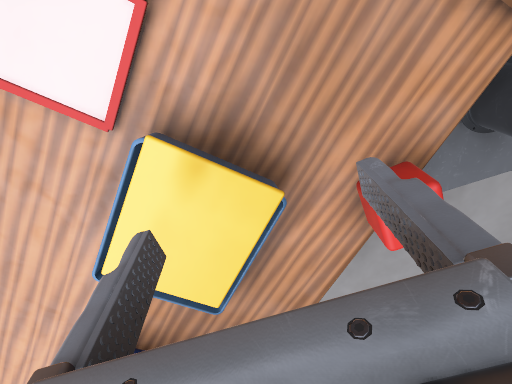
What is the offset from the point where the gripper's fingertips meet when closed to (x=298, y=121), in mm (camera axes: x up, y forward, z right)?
(67, 80, 34)

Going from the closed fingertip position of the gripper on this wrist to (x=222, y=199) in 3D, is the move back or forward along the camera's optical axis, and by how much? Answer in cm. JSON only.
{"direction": "forward", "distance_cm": 6.1}

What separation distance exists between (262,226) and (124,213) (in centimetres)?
10.3

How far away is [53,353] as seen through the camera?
0.34 m

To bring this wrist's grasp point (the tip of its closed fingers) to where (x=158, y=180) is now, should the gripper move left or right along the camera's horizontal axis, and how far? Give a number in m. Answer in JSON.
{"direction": "left", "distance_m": 0.068}

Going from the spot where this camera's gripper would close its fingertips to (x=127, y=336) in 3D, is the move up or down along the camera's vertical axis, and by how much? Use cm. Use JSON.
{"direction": "down", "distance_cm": 4.5}

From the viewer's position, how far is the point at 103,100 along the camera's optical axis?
0.703 feet

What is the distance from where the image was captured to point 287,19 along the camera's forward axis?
7.95 inches

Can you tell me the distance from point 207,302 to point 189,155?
138mm

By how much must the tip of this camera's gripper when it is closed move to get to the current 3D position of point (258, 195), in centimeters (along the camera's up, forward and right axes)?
(0.8, 6.1, 0.2)

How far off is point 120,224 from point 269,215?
4.42 inches

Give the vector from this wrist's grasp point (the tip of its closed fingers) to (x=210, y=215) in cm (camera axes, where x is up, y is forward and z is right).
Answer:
(-0.7, 6.7, -3.4)

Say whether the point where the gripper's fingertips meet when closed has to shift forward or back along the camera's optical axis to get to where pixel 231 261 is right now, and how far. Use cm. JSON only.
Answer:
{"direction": "forward", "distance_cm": 8.8}

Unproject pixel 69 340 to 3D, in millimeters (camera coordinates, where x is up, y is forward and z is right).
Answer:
(-51, 101, -64)

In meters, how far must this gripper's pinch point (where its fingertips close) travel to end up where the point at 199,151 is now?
0.10

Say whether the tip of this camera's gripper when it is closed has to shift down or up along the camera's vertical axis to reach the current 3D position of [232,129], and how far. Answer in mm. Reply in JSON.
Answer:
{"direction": "up", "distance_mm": 60}

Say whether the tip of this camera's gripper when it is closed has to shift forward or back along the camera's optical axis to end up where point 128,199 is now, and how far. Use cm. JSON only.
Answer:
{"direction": "forward", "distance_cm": 5.7}

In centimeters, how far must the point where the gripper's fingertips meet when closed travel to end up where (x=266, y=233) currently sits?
8.8

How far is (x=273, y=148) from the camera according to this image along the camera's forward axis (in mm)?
244

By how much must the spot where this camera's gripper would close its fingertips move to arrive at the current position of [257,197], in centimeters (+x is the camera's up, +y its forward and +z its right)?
(0.7, 6.2, 0.2)
